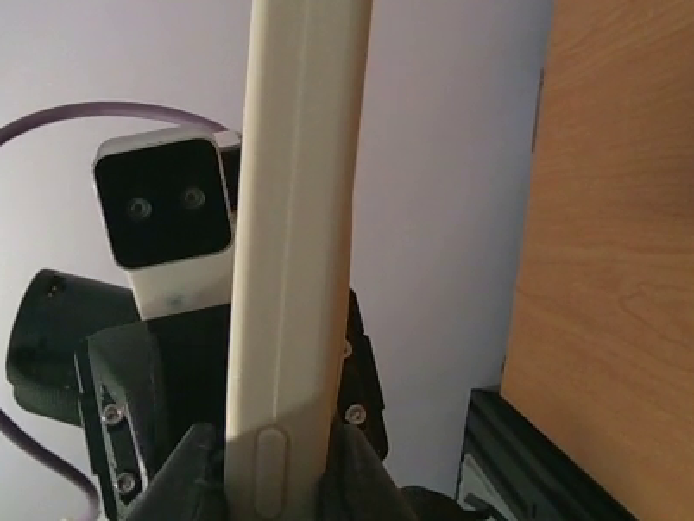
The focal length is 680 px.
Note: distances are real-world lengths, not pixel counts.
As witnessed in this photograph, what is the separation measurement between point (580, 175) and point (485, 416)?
0.266 meters

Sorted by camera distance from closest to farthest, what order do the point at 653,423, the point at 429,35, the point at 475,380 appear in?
1. the point at 653,423
2. the point at 429,35
3. the point at 475,380

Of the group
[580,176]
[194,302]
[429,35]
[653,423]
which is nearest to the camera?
[194,302]

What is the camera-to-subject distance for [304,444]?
7.8 cm

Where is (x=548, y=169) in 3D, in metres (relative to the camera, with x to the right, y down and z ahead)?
(0.172, -0.079, 0.603)

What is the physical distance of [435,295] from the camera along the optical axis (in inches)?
28.70

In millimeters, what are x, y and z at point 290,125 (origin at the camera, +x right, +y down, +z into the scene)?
(-6, -14, 70)

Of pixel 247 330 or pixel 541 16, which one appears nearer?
pixel 247 330

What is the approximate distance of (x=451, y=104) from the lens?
0.707m

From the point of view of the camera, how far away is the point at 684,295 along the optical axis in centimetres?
39.2

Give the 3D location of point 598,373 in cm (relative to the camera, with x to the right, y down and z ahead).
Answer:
(16.7, 7.5, 47.9)

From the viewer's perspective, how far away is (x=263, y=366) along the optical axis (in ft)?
0.248

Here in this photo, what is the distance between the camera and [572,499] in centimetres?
48.3

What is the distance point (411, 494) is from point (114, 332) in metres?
0.285

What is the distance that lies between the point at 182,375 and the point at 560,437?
15.09 inches

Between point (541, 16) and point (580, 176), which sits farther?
point (541, 16)

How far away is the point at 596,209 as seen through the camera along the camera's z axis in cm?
50.4

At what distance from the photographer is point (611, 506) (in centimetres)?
45.1

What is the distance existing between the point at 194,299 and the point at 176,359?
0.069ft

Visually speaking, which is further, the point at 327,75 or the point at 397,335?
the point at 397,335

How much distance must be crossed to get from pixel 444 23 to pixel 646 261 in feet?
1.208

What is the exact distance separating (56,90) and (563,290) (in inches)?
20.85

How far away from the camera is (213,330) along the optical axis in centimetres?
21.6
